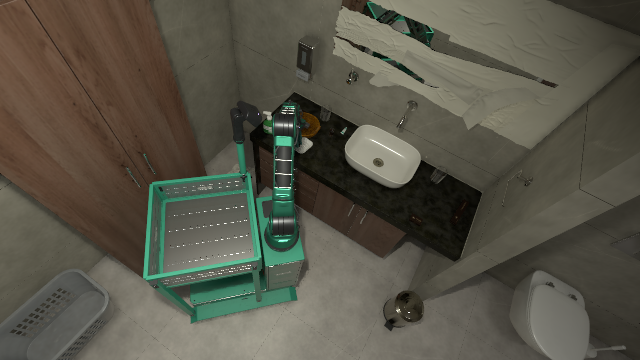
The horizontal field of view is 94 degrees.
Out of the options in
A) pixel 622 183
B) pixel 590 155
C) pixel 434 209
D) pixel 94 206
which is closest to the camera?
pixel 622 183

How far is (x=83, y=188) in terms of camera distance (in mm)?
1243

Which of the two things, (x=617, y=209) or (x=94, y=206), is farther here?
(x=617, y=209)

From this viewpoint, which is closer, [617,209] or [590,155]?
[590,155]

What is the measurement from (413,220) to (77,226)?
1648 millimetres

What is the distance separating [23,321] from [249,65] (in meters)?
2.193

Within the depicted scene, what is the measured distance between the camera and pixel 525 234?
124.9 cm

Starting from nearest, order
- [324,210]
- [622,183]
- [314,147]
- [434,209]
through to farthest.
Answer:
[622,183] < [434,209] < [314,147] < [324,210]

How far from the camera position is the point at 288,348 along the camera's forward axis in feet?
6.552

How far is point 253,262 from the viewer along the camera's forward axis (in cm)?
130.4

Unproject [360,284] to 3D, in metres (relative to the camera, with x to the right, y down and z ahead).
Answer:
(0.309, 0.798, 2.289)

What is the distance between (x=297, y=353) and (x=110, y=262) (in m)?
1.470

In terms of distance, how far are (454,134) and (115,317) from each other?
2427 millimetres

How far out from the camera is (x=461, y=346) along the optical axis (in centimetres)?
214.3

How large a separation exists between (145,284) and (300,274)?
3.566ft

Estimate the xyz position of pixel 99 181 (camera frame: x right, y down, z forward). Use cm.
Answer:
(-95.2, 0.6, 129.4)

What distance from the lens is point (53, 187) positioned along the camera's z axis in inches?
44.42

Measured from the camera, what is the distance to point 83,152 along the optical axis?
1161 millimetres

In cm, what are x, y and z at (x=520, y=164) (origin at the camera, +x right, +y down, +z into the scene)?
(106.0, -8.2, 158.4)

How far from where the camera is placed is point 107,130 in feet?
3.942

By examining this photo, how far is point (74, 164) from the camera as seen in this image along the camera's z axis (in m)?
1.154

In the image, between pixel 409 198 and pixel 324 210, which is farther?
pixel 324 210

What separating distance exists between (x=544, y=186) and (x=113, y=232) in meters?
2.004
